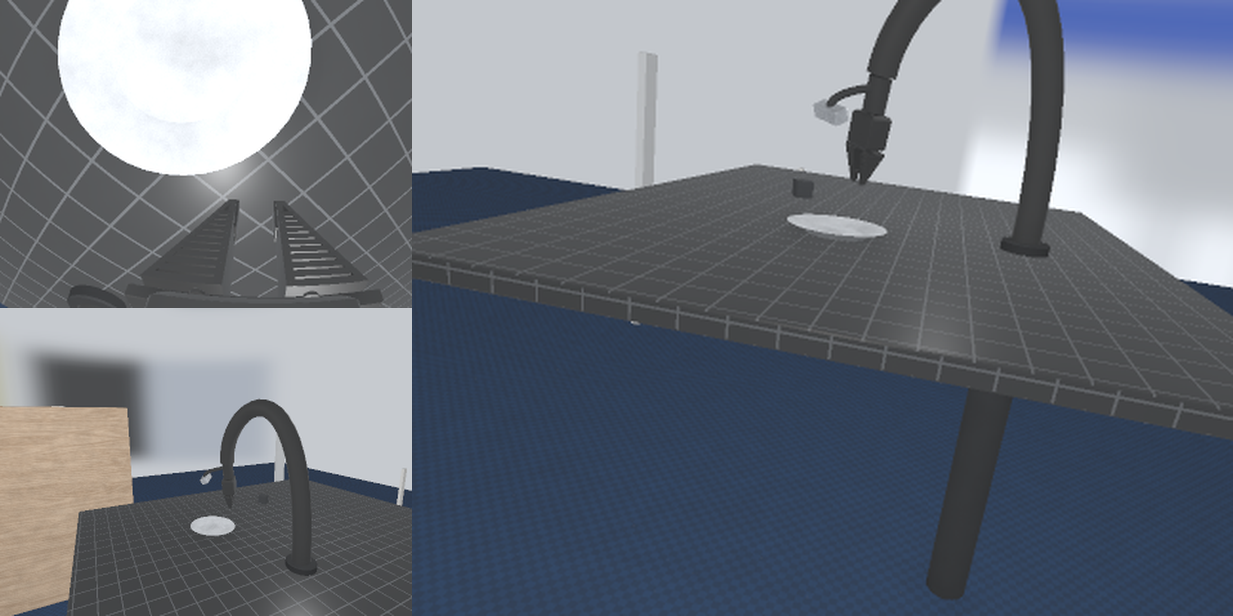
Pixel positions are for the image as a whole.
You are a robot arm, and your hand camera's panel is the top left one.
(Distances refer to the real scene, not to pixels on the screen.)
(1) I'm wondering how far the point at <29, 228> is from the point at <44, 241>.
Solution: 25 millimetres.
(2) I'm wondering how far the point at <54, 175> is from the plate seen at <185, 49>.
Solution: 172 millimetres.
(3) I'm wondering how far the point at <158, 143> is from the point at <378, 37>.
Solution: 198 millimetres.
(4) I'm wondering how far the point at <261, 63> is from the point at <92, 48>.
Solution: 122 millimetres.
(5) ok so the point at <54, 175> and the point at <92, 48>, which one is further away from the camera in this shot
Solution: The point at <54, 175>.
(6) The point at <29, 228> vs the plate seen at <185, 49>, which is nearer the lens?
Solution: The plate seen at <185, 49>.
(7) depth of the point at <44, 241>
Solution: 282 millimetres.
